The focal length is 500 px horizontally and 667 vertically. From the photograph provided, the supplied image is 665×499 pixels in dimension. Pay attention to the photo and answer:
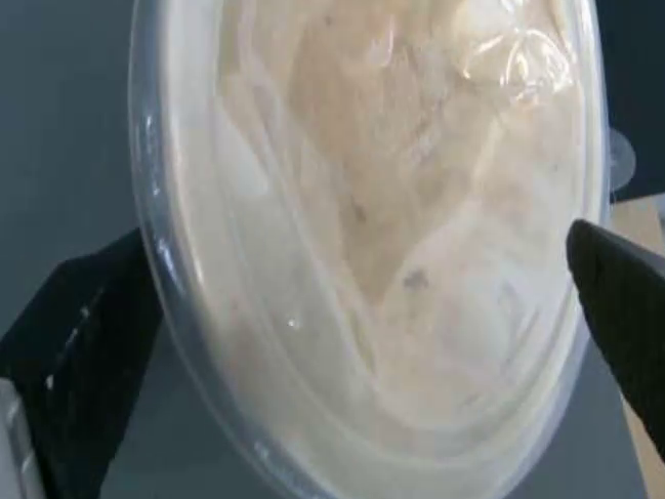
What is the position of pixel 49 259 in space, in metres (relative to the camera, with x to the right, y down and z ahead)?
(-0.065, 0.002, 0.113)

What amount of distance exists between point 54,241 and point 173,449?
4.9 centimetres

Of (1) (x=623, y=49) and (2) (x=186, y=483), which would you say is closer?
(2) (x=186, y=483)

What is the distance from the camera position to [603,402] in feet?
1.182

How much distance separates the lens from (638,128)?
39.2 cm

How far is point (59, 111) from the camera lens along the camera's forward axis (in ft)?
0.385

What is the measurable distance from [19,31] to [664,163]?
434 millimetres

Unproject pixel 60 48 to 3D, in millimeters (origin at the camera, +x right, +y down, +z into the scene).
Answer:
(-65, -36, 119)

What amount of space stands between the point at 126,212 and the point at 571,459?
292mm

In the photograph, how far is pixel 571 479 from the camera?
30.7 cm

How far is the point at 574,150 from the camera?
190 millimetres

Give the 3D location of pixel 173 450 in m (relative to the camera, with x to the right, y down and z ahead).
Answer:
(-0.042, 0.039, 0.130)

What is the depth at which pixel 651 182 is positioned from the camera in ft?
1.312

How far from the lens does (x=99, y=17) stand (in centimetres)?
12.6

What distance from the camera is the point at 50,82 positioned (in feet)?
0.382

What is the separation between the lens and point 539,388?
0.467 feet

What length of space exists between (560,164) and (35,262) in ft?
0.567

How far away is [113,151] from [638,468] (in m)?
0.441
